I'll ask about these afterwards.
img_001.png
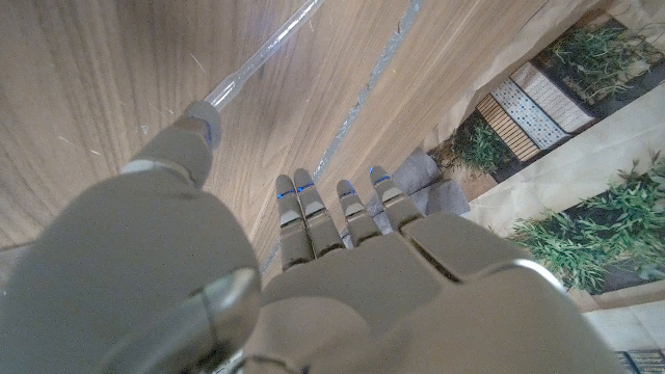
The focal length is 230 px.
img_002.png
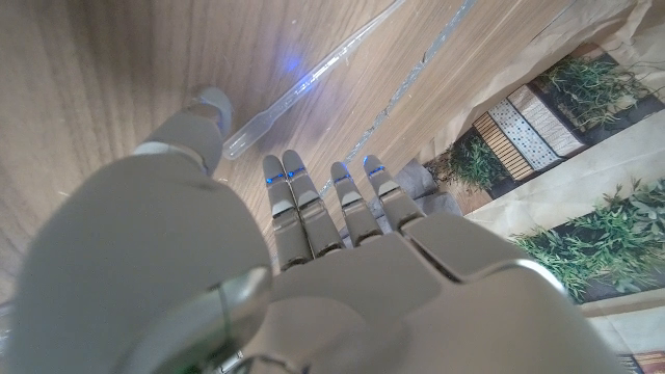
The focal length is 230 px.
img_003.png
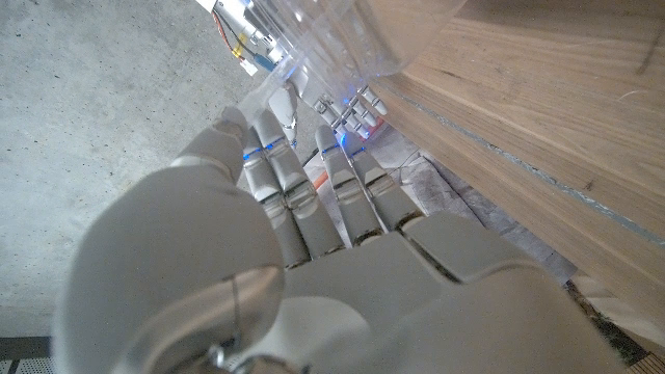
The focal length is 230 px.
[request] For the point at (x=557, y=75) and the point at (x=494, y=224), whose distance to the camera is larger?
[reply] The point at (x=494, y=224)
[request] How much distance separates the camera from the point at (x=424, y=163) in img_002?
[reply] ~50.0 centimetres
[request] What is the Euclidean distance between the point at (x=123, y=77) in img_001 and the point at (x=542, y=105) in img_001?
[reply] ~49.1 centimetres
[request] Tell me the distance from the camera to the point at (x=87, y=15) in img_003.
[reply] ~53.8 centimetres
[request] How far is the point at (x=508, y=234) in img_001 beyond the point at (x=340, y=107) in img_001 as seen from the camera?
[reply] ~11.9 centimetres
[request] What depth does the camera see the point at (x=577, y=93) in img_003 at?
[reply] ~17.0 centimetres
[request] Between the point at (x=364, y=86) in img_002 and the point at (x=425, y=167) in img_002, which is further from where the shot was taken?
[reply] The point at (x=425, y=167) in img_002
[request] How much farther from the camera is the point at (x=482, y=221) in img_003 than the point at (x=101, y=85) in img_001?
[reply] 40.1 centimetres
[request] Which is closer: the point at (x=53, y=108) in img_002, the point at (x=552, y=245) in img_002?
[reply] The point at (x=53, y=108) in img_002
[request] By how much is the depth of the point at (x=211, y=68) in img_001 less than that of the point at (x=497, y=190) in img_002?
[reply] 24.1 centimetres
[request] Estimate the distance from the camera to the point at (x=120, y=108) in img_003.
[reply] ~66.2 centimetres
